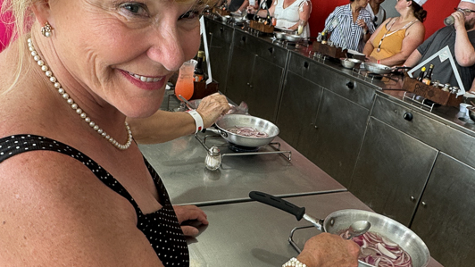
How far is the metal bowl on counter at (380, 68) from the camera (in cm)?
331.8
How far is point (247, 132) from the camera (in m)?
1.749
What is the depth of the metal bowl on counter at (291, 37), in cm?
434.8
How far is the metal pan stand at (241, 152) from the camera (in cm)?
169.8
